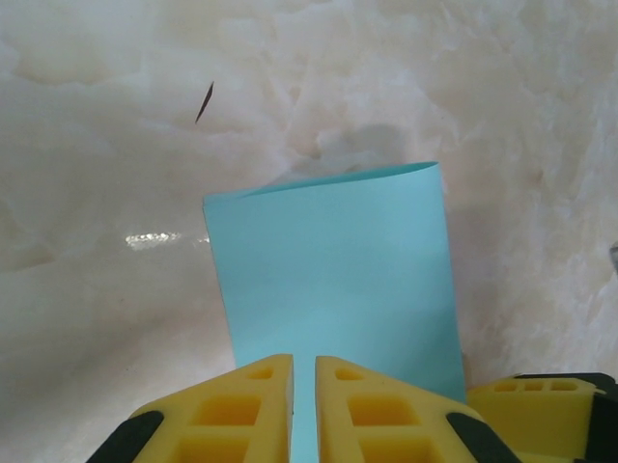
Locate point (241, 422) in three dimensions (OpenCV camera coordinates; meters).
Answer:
(-0.012, 0.036, 0.072)

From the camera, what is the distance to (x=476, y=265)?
0.606ft

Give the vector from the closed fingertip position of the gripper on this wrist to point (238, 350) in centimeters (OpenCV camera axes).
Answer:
(-2.1, 0.3, 2.7)

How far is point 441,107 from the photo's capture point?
16.7 centimetres

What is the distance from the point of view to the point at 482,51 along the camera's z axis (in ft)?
0.593

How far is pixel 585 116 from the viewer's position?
23.9cm

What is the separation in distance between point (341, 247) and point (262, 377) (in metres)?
0.067

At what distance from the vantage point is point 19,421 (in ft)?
0.300

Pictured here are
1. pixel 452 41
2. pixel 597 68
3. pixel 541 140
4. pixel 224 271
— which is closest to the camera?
pixel 224 271

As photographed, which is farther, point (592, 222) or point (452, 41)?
point (592, 222)

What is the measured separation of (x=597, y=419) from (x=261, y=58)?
6.79 inches

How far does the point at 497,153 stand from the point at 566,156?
7.3 centimetres

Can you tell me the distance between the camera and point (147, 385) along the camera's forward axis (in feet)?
0.350

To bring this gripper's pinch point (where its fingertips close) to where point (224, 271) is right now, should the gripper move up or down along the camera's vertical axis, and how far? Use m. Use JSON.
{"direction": "up", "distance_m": 0.023}

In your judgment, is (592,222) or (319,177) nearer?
(319,177)

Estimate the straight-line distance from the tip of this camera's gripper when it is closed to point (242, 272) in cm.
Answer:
4.0

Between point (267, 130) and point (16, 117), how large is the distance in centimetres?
6.6

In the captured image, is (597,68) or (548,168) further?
(597,68)

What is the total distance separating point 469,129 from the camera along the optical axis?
17.8cm

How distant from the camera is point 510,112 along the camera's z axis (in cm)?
19.5

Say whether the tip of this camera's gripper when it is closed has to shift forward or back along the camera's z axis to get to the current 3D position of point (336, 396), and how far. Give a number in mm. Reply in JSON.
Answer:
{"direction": "back", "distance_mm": 25}

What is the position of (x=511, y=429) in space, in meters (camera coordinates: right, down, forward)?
(0.086, 0.080, 0.155)

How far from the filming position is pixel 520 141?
20.1 centimetres

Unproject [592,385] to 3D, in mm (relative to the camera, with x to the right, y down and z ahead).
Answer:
(111, 58, 144)

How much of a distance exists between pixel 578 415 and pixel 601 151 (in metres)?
0.195

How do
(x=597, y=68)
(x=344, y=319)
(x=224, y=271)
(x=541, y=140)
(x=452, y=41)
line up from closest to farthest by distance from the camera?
(x=224, y=271) < (x=344, y=319) < (x=452, y=41) < (x=541, y=140) < (x=597, y=68)

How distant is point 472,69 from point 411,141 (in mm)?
56
